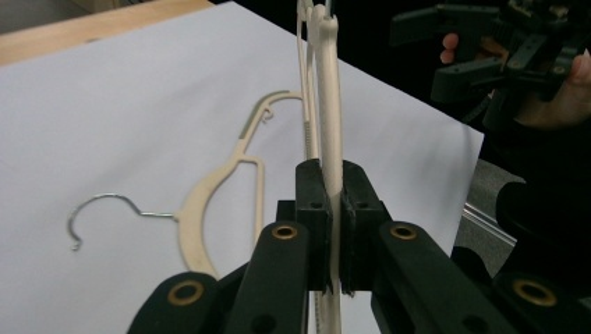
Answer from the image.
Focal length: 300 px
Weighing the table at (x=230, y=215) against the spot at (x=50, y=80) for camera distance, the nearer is the table at (x=230, y=215).
